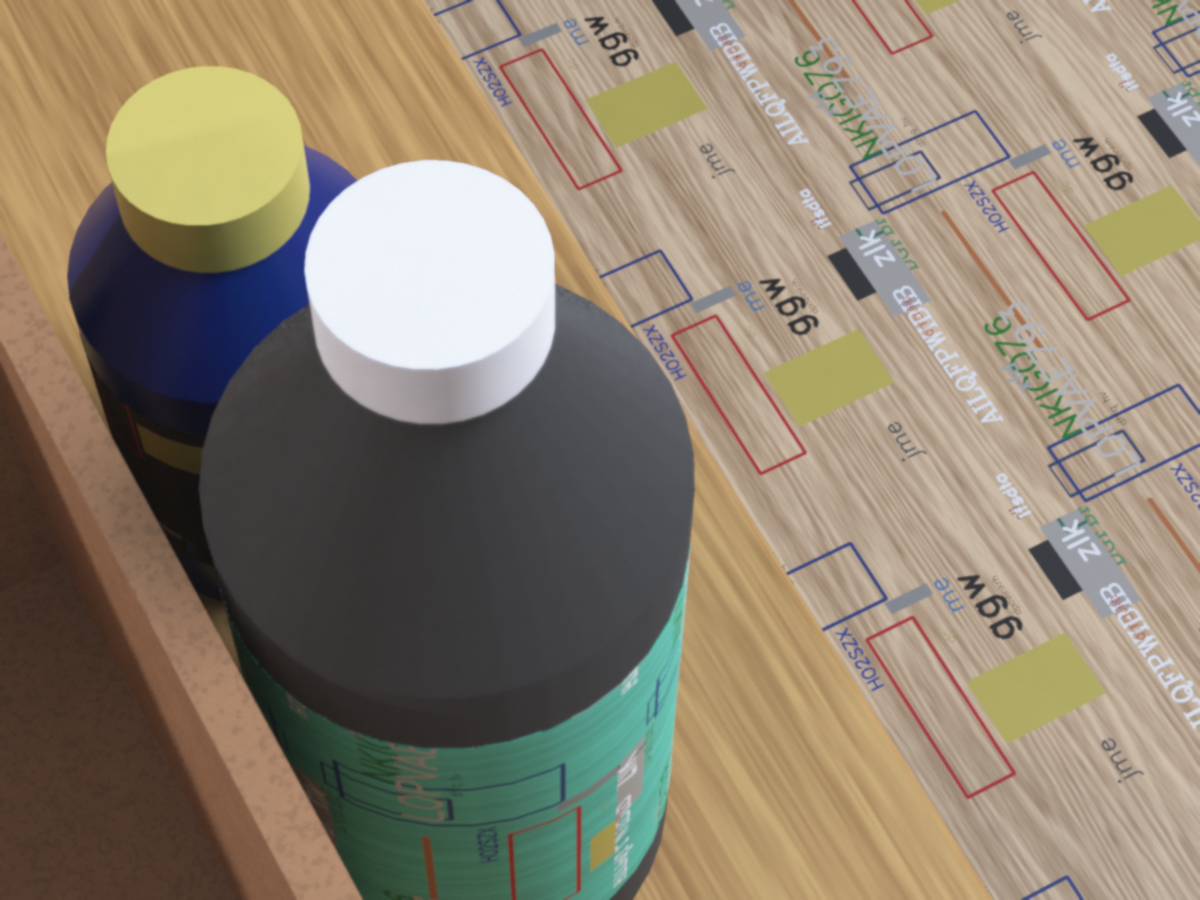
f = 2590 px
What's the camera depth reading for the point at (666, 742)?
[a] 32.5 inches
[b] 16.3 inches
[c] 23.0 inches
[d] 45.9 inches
b
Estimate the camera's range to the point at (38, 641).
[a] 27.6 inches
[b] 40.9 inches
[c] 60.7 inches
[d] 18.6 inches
d
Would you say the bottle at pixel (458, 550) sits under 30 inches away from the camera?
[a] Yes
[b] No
a
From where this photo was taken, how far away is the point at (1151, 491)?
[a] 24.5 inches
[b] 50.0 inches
b
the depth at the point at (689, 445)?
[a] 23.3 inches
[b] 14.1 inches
b
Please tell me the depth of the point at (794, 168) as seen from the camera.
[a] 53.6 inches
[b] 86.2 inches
a
